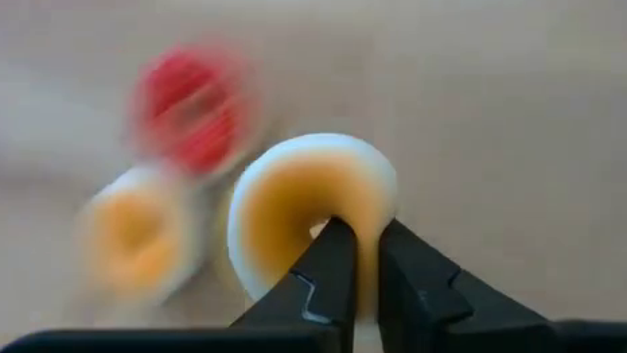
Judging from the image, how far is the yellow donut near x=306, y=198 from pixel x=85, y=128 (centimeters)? Just about 15 cm.
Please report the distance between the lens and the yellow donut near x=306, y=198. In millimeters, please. About 101 mm.
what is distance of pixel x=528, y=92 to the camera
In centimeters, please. 14 cm or so.
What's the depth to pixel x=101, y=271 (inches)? Its depth is about 8 in.
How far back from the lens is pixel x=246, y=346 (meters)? Pixel x=246, y=346 sits about 0.03 m away.
